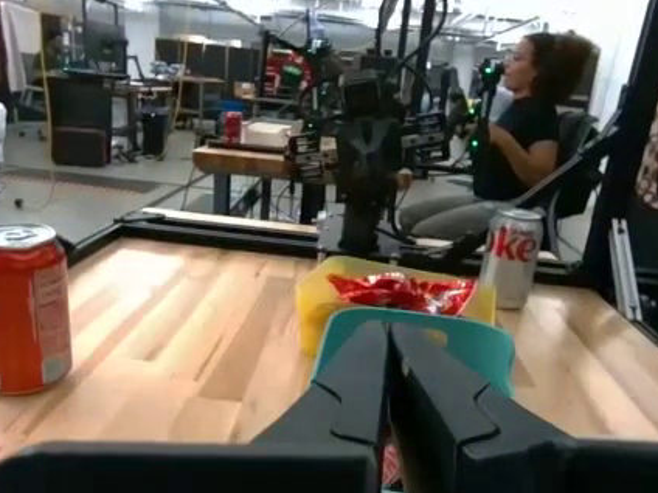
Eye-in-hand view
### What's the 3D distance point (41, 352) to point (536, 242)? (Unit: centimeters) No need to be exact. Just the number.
54

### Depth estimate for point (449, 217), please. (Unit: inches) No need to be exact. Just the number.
88

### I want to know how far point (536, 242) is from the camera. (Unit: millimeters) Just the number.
617

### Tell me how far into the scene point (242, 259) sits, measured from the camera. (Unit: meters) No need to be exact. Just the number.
0.74

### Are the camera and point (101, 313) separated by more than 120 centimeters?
Nope.

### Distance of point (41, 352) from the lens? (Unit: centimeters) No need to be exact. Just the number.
39

